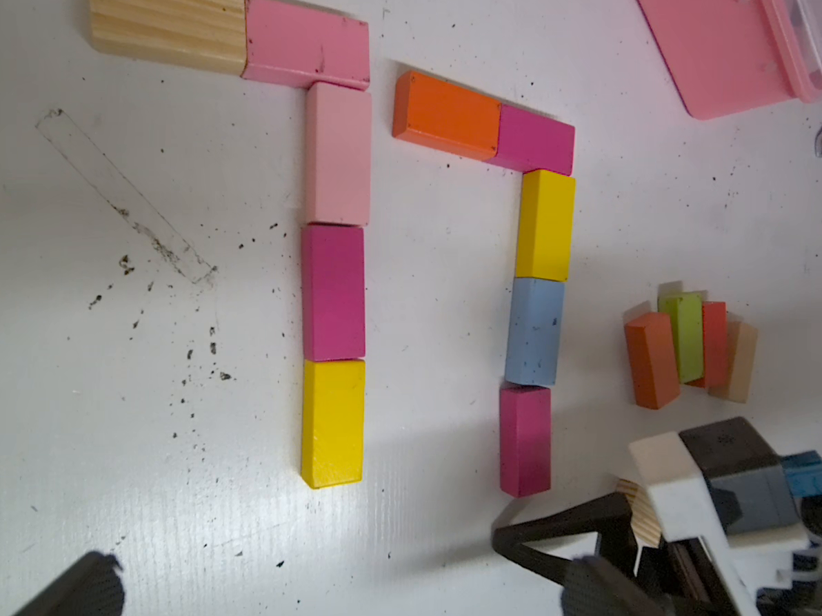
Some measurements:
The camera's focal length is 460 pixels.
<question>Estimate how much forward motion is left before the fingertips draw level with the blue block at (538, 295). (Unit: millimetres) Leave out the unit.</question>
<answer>190</answer>
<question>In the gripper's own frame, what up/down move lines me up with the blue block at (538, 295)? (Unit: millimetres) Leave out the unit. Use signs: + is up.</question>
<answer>-27</answer>
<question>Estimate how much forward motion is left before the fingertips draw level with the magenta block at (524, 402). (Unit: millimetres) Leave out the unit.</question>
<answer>164</answer>
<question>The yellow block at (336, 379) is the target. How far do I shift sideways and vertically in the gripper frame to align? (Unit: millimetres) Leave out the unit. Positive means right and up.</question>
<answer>-4, -39</answer>
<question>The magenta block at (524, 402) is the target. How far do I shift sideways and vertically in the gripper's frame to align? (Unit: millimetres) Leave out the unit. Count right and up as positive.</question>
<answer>108, -81</answer>
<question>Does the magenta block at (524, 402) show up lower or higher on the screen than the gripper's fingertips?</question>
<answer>higher</answer>
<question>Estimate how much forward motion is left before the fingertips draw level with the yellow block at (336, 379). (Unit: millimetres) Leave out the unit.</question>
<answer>125</answer>
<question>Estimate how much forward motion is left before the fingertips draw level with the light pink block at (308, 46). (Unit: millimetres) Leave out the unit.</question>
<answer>179</answer>
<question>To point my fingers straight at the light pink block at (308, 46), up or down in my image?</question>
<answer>up</answer>
